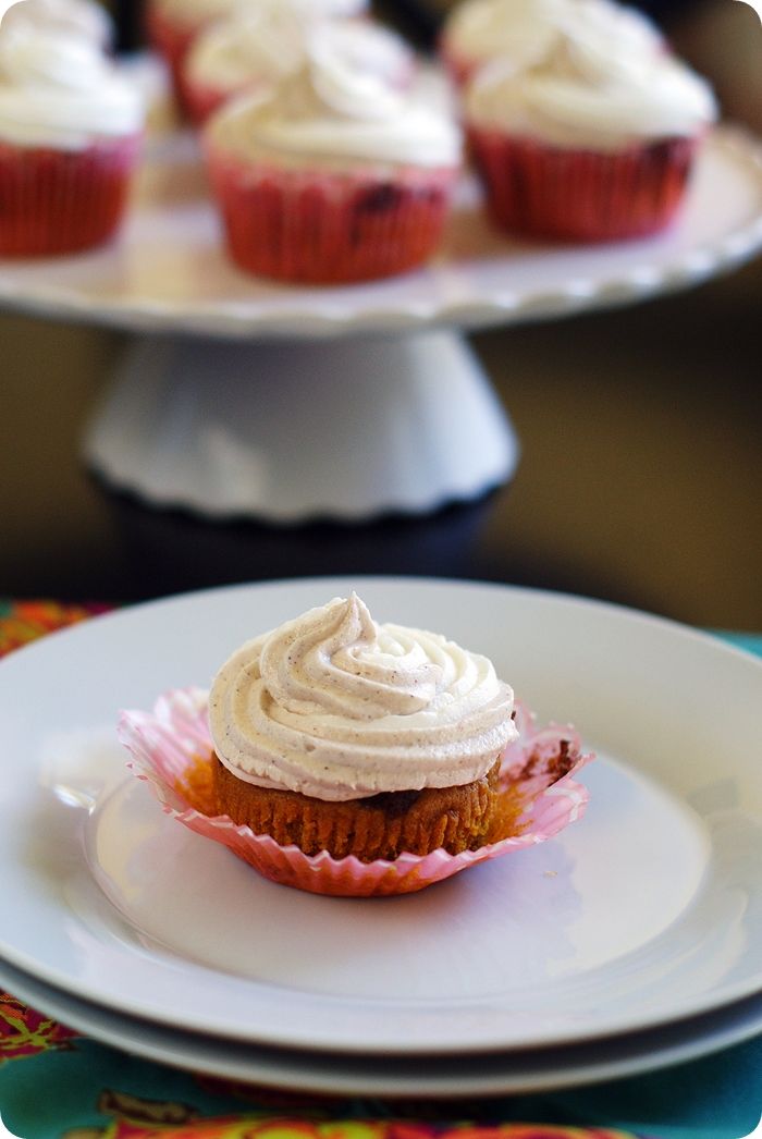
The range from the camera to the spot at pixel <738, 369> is 103 centimeters.
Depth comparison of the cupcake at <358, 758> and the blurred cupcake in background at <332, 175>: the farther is the blurred cupcake in background.
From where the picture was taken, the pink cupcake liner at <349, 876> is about 49 centimeters away.
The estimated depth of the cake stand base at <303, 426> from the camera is 80 centimeters.
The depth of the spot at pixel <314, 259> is 79 centimeters.
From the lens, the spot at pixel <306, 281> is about 79 centimeters away.
